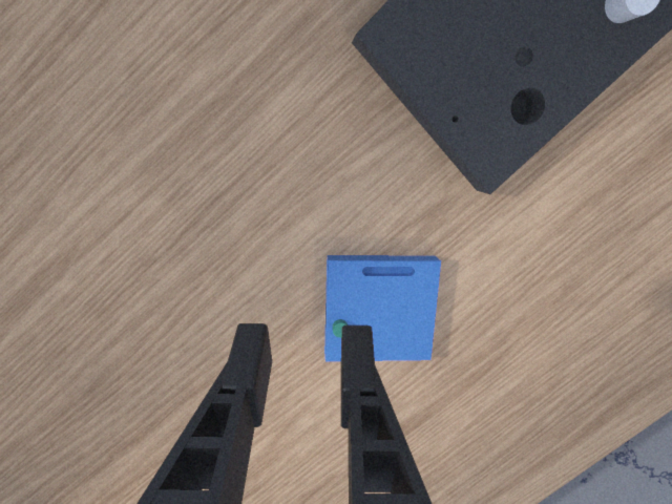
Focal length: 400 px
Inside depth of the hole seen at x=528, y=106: 0.027 m
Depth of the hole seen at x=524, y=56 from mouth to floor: 0.004 m
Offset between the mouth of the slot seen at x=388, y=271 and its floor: 0.007 m
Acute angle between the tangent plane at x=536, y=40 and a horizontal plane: 0 deg
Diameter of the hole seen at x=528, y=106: 0.027 m
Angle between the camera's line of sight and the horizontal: 74 deg
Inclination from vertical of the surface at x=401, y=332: 90 deg
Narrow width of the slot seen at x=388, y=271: 0.009 m
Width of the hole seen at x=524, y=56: 0.014 m
